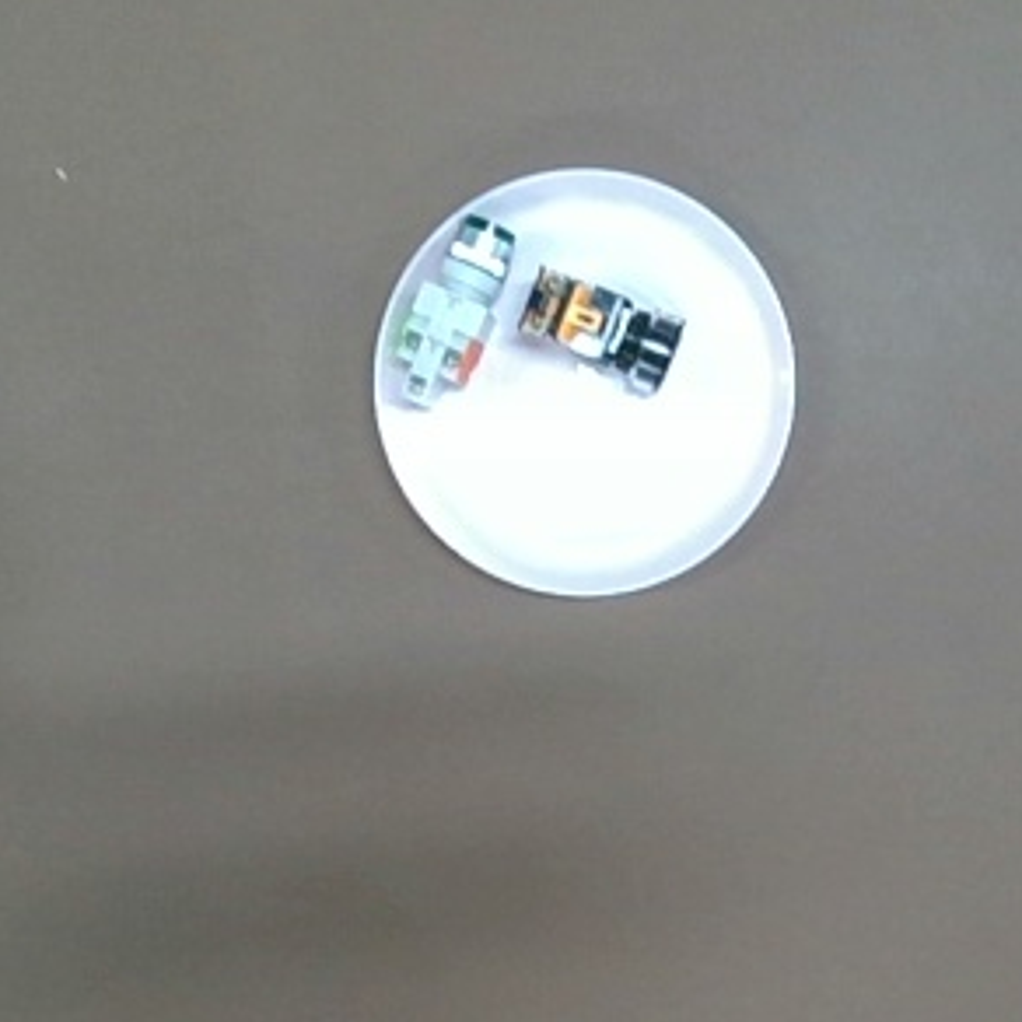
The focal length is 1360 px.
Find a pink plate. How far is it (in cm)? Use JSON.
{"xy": [586, 509], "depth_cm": 61.5}
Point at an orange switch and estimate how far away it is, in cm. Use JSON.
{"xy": [607, 330], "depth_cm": 57.3}
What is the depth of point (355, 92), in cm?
59.6
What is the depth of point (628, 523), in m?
0.61
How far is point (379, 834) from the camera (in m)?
0.64
